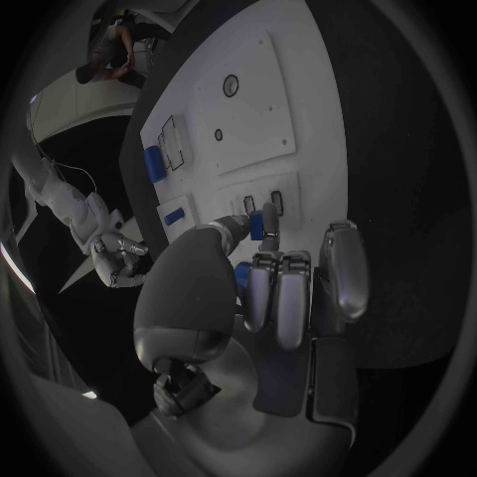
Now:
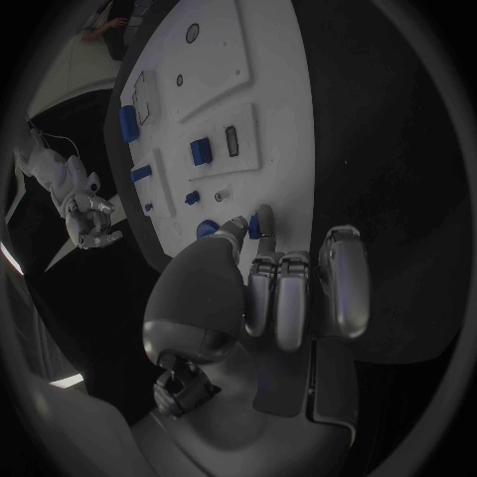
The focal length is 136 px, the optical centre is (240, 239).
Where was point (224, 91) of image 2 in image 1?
[270, 158]
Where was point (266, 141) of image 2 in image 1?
[307, 205]
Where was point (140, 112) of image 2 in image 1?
[170, 157]
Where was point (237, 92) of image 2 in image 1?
[280, 158]
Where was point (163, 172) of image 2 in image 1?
[197, 216]
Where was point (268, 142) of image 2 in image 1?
[309, 205]
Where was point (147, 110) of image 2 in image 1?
[181, 158]
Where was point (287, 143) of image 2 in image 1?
[325, 207]
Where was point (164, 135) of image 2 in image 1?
[198, 182]
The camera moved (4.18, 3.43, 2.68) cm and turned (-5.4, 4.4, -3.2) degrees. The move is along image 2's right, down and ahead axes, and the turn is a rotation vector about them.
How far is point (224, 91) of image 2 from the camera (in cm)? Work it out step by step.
Match in image 1: (270, 158)
Lens distortion: too large to triangulate
Depth by eye ≈ 10.1 cm
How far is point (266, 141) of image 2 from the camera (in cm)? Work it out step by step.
Match in image 1: (307, 205)
Lens distortion: too large to triangulate
Depth by eye ≈ 11.5 cm
